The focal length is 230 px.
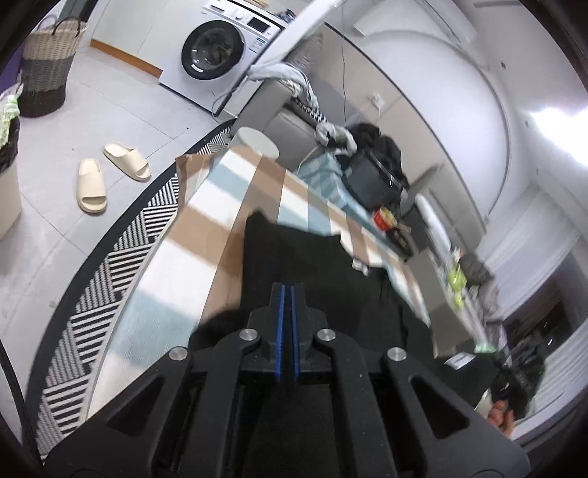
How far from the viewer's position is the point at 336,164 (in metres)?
1.376

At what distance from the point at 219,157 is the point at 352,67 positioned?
7.791ft

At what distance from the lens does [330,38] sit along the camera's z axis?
171.3 centimetres

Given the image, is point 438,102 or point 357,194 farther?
point 438,102

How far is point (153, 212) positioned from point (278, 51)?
5.036 feet

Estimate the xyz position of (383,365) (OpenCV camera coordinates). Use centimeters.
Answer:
(3.4, 4.7, 6.4)

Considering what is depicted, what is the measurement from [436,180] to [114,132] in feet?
11.564

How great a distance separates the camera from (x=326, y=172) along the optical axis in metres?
1.266

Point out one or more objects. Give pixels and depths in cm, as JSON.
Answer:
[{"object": "checked counter", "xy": [205, 235], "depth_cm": 27.0}]

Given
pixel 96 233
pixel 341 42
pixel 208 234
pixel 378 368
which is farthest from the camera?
pixel 341 42

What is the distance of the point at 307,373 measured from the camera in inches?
2.51

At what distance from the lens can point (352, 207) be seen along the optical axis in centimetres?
103.4

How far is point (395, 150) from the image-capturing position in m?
2.092

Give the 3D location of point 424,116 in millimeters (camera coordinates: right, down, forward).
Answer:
(1728, -1446, 2196)

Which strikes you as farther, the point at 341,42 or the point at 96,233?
the point at 341,42

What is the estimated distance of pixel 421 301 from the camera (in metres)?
0.619

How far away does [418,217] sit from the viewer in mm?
2573

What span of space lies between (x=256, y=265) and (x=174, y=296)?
100mm
